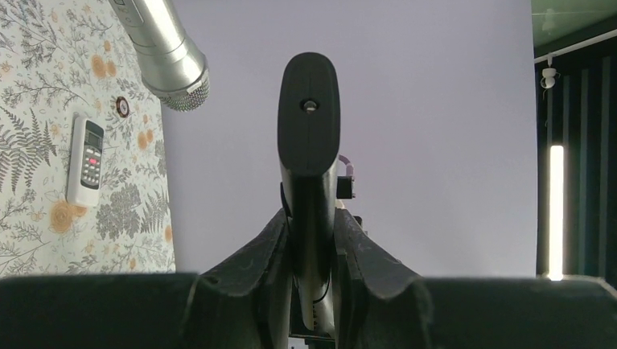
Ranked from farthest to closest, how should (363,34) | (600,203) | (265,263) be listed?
1. (600,203)
2. (363,34)
3. (265,263)

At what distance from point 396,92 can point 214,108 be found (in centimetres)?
45.9

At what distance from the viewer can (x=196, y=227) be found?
892 mm

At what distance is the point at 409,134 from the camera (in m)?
0.874

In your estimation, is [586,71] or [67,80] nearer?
[67,80]

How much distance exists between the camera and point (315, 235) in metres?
0.096

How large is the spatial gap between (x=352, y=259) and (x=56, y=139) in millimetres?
544

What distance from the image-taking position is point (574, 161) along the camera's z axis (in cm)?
215.6

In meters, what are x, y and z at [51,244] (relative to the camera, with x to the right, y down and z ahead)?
(-0.340, 0.093, 0.467)

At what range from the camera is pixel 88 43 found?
571 millimetres

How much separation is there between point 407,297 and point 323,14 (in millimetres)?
918

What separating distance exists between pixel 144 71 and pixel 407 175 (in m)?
0.740

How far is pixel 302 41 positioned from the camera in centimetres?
86.0

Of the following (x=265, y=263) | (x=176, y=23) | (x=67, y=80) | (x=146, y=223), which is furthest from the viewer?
(x=146, y=223)

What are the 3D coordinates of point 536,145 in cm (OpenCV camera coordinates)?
(59.2, -7.6, 86.9)

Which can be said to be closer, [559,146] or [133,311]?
[133,311]

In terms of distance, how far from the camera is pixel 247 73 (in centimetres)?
86.6

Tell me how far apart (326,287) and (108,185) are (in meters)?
0.594

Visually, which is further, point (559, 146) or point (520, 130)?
point (559, 146)

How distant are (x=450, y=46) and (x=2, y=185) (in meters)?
0.904

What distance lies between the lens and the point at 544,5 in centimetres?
188.5

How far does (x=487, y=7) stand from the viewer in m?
0.845

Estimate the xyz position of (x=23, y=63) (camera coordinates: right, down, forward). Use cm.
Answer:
(-35.5, -13.8, 43.9)
